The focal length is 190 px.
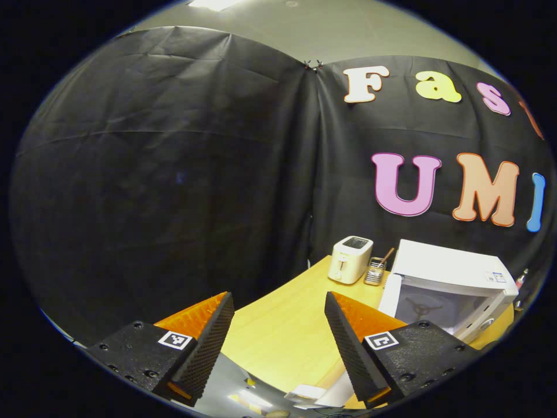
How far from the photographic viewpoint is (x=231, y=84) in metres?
0.55

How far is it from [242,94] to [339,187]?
0.67 meters

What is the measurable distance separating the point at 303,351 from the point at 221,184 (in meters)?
0.62

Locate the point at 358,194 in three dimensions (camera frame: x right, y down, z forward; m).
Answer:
(0.385, -0.082, 0.834)

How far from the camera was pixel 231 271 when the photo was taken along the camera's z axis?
2.221 ft

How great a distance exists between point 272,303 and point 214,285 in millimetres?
260

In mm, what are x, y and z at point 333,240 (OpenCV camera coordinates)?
(286, 185, 915)

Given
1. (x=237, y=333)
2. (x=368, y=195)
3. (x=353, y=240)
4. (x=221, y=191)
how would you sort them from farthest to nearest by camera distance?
1. (x=368, y=195)
2. (x=353, y=240)
3. (x=221, y=191)
4. (x=237, y=333)

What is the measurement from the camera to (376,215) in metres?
0.79

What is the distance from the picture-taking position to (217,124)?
561 mm

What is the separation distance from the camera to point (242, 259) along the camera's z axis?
709 millimetres

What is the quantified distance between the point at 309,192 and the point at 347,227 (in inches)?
10.95

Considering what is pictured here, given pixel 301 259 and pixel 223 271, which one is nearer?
pixel 223 271

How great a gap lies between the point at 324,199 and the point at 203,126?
672 millimetres

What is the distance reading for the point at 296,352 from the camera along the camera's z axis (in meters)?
0.31

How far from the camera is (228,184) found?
24.86 inches

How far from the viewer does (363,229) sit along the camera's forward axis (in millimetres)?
828

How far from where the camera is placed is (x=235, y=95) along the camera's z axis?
22.83 inches

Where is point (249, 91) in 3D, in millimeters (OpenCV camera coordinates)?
(-121, -554, 618)

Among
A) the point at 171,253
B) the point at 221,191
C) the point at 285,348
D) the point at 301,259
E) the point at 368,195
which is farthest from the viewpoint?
the point at 301,259

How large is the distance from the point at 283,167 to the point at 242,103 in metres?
0.38

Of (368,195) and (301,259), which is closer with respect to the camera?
(368,195)

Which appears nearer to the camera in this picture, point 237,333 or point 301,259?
point 237,333
